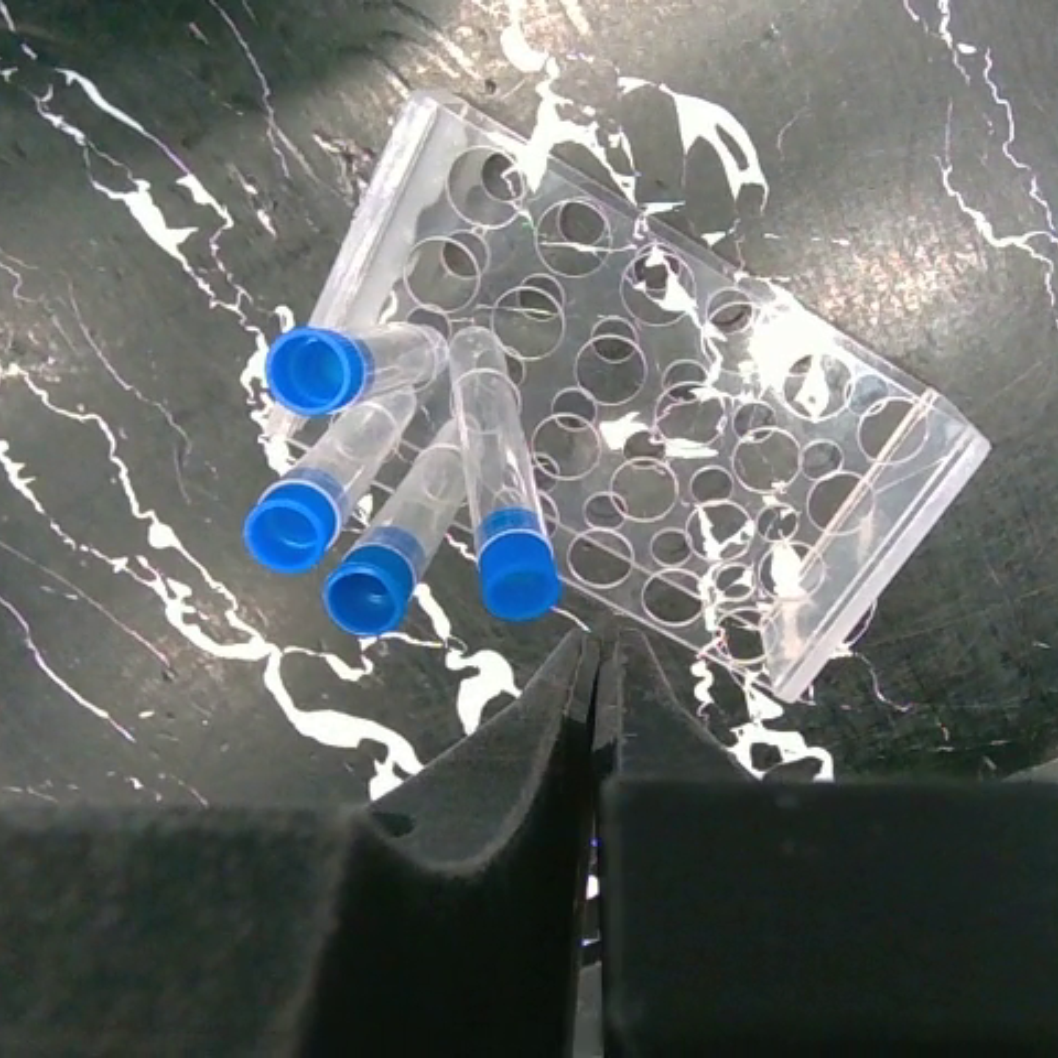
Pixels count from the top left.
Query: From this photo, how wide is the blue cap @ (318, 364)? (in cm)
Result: 1.4 cm
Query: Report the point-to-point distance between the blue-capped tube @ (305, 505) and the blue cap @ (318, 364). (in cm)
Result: 2.3 cm
